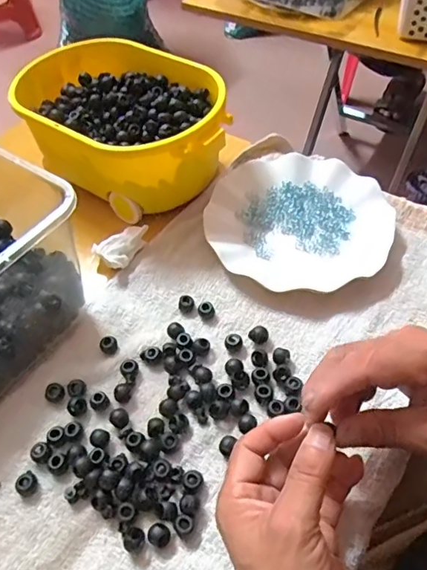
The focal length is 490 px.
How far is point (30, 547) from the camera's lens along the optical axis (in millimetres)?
340

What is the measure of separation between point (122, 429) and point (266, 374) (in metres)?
0.124

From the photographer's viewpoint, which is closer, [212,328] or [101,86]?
[212,328]

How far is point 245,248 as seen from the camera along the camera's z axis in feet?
1.597

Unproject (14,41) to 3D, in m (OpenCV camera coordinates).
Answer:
(-0.789, -0.965, 1.941)

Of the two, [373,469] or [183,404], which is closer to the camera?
[373,469]

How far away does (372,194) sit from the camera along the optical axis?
1.650 feet

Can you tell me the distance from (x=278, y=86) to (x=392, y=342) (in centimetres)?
174.2

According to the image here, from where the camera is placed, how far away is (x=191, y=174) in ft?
1.588

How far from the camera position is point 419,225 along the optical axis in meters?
0.487

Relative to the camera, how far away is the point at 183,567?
32.5cm

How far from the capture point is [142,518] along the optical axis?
0.342 meters

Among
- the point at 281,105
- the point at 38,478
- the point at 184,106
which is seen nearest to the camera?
the point at 38,478

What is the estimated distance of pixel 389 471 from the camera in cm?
35.1

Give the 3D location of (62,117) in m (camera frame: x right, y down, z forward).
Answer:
(-0.163, -0.181, 0.527)

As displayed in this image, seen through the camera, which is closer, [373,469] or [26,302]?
[373,469]

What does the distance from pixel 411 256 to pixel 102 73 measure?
0.412m

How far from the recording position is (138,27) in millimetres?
1571

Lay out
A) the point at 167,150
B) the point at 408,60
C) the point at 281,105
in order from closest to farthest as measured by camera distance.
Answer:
1. the point at 167,150
2. the point at 408,60
3. the point at 281,105

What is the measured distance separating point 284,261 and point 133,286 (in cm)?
15.0

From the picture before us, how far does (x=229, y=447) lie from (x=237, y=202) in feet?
0.865

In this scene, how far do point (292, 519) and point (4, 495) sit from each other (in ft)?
0.744

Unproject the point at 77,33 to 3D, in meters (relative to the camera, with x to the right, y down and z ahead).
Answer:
(-0.443, -0.817, 1.596)
